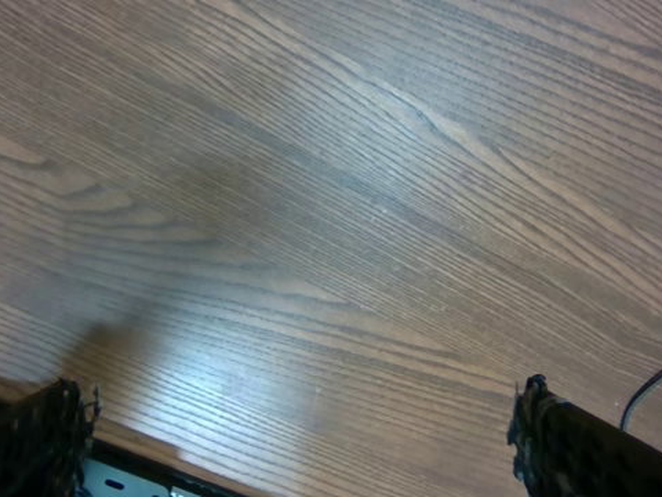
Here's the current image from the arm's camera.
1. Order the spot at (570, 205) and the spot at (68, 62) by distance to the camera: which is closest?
spot at (68, 62)
